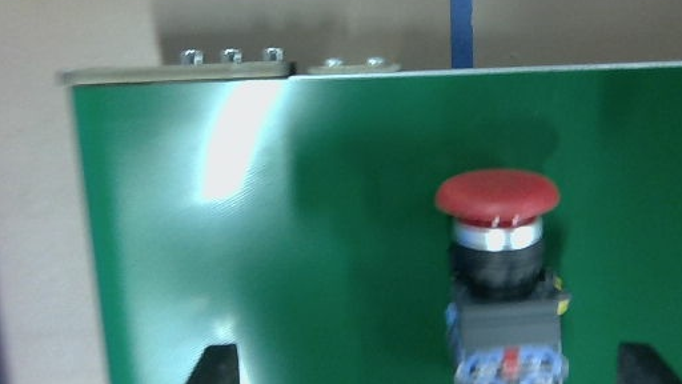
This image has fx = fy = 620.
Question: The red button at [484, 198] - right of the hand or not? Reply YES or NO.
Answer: YES

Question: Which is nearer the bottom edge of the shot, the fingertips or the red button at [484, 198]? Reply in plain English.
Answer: The fingertips are closer to the bottom edge than the red button at [484, 198].

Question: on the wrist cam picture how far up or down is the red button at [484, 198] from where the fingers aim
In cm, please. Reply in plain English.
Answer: Nudge it 3 cm up.

